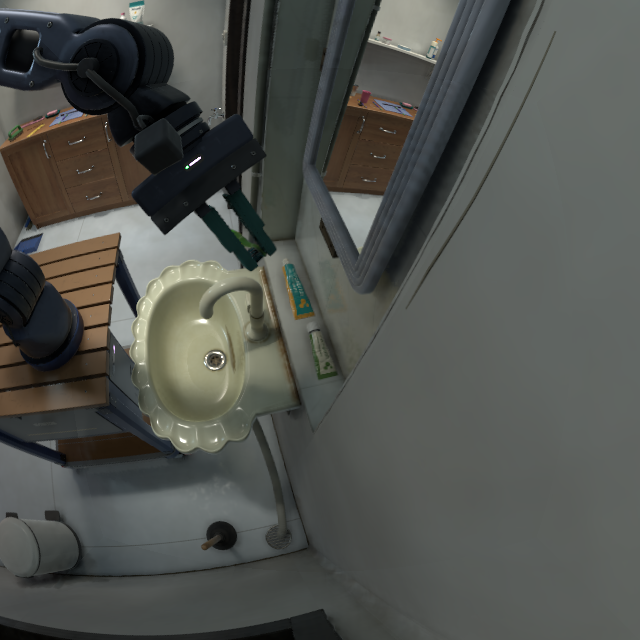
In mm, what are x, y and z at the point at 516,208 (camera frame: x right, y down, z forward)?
(91, -52, 124)

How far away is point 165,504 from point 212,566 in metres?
0.345

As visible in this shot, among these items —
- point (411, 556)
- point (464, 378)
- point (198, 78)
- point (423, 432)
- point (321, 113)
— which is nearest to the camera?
point (464, 378)

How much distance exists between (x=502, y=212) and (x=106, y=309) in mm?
862

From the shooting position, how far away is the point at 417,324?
224mm

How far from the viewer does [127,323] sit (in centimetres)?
158.9

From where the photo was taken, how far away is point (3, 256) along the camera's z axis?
400mm

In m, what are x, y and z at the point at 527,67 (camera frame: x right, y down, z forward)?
(0.092, -0.111, 0.089)

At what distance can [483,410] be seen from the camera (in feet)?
0.548

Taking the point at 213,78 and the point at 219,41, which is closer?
the point at 219,41

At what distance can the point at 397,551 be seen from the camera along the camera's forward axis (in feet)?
1.004

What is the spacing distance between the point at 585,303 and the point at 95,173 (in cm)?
258.7

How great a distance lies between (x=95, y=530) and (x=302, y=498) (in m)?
1.017

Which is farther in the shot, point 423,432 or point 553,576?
point 423,432

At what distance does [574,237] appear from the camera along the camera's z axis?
0.098 meters

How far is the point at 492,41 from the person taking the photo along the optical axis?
16.7 cm

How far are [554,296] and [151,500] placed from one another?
61.63 inches

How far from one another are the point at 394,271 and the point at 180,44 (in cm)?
239.5

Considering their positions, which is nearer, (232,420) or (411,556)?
(411,556)

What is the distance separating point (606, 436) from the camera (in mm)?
89

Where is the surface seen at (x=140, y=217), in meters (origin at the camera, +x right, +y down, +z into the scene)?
(-1.340, -0.765, 2.053)

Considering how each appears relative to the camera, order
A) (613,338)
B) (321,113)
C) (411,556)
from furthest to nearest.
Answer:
(321,113), (411,556), (613,338)

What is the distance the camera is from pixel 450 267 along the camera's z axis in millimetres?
179
